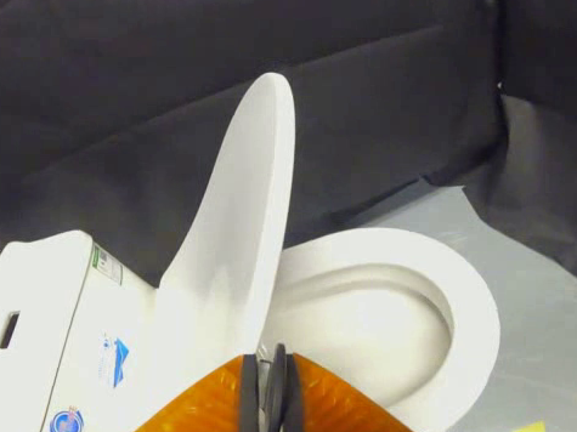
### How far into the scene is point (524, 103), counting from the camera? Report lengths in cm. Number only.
81.5

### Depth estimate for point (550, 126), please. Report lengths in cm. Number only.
76.6

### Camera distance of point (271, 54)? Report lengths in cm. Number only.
71.8

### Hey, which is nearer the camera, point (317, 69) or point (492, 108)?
point (317, 69)

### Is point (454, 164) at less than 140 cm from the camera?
yes

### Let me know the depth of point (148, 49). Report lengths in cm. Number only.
65.9

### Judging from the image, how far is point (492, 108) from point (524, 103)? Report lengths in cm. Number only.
11.7

